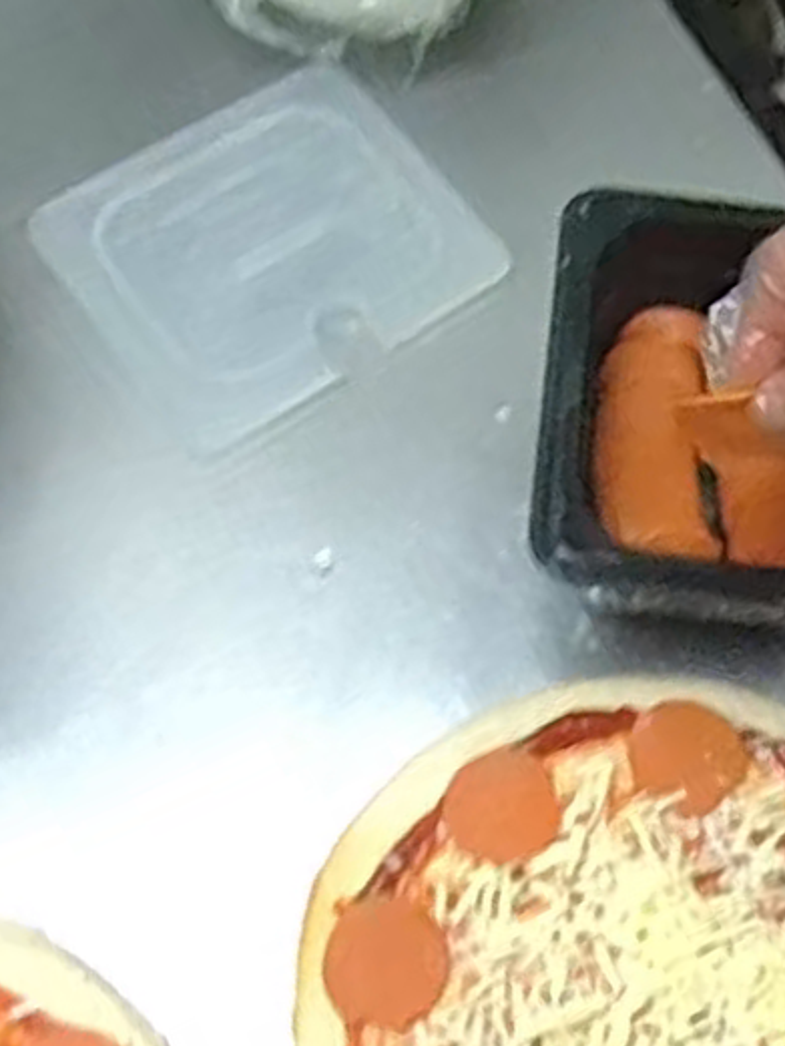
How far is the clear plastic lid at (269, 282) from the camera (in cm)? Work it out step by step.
Endpoints: (106, 347), (425, 157)
Real size ~ 17.3 cm
Size in the image = sqrt((425 - 106)**2 + (347 - 157)**2) = 371 px
Focal length ~ 1320 px
Distance = focal length * real size / size in the image = 1320 * 17.3 / 371 = 61.6 cm
